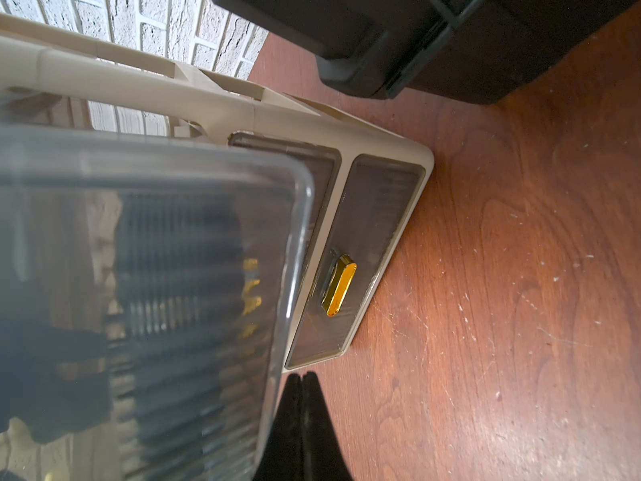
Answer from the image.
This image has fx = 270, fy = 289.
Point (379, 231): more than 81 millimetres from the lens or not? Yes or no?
yes
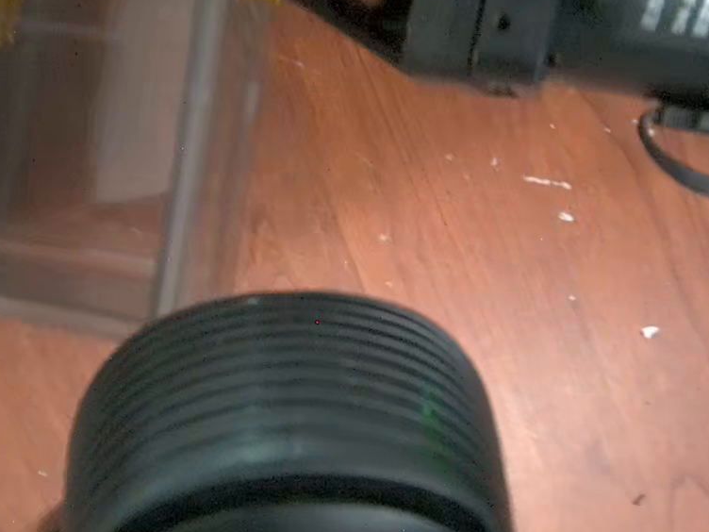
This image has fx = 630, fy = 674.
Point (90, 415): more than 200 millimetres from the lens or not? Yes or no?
no
